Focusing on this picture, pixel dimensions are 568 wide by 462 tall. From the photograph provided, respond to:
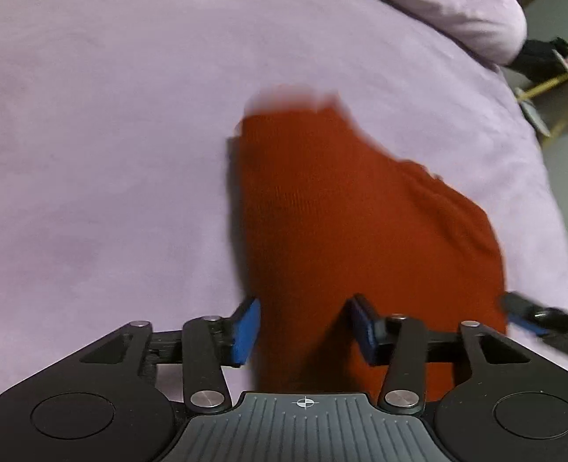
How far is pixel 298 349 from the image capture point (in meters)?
0.153

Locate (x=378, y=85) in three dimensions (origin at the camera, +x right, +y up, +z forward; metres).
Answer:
(0.118, 0.184, 0.377)

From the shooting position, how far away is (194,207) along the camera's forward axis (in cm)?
21.7

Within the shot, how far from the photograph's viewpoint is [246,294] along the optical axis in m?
0.206

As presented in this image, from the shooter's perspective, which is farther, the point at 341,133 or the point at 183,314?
the point at 341,133

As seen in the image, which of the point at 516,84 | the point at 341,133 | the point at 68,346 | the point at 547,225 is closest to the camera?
the point at 68,346

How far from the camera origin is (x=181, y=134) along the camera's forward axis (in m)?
0.235

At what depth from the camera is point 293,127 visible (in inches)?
8.14

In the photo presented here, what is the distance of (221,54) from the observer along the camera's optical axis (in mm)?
285

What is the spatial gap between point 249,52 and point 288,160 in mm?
177

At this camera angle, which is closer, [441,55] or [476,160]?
[476,160]

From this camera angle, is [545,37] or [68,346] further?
[545,37]

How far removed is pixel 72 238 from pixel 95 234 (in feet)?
0.052

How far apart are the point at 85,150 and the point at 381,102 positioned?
322 mm

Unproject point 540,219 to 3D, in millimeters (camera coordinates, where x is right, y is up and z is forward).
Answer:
(462, 19, 462)

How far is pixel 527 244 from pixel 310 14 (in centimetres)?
47.1

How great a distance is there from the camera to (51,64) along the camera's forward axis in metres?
0.204

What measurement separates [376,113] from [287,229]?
0.233 meters

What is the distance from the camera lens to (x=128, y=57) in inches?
9.46

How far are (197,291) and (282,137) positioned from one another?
111 millimetres

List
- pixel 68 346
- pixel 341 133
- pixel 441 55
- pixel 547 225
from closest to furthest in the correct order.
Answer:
pixel 68 346
pixel 341 133
pixel 547 225
pixel 441 55

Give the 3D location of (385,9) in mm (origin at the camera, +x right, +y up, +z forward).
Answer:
(197, 444, 528)

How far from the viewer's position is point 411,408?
0.190 feet
